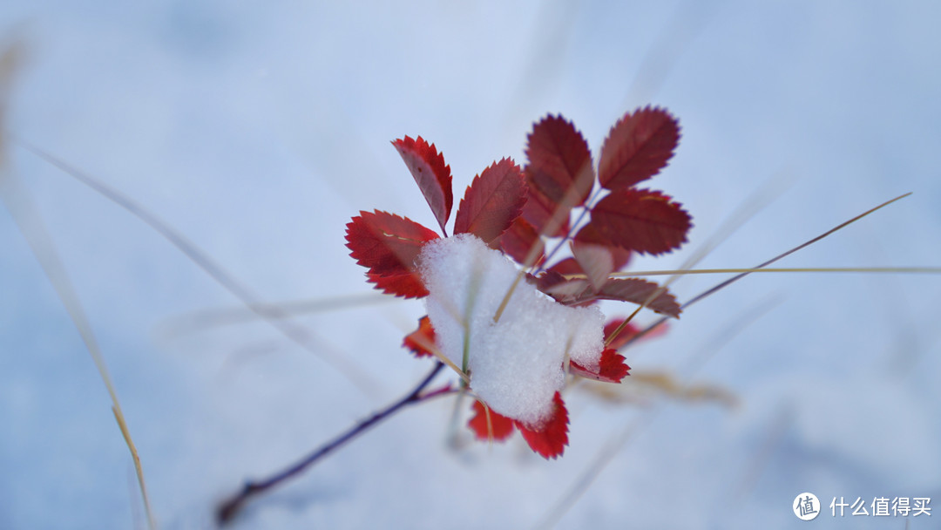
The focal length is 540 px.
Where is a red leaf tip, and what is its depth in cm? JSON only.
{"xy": [428, 175], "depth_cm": 8.8}
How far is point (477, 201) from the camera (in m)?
0.089
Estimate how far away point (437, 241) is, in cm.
9.4
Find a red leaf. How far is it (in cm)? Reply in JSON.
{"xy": [556, 174], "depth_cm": 9.4}
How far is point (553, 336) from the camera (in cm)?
9.5
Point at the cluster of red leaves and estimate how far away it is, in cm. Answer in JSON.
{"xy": [536, 220], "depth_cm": 9.8}
